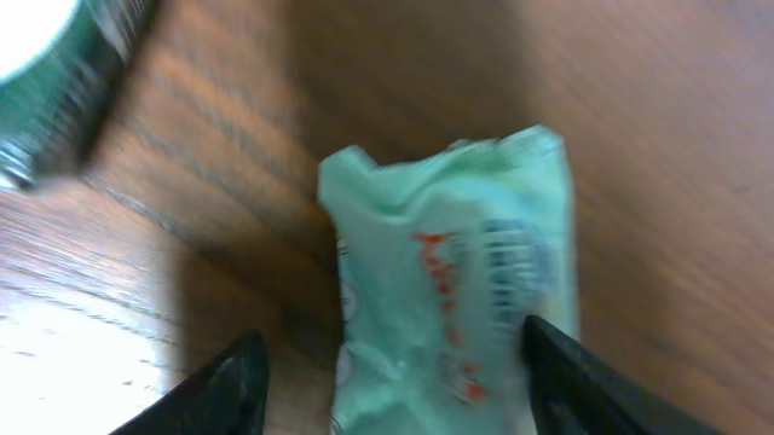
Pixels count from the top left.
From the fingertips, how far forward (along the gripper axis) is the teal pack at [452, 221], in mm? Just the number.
9

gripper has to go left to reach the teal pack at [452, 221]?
Nope.

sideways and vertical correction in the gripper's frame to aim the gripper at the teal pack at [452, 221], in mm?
right: 16, up: 33

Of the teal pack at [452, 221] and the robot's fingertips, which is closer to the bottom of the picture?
The robot's fingertips.

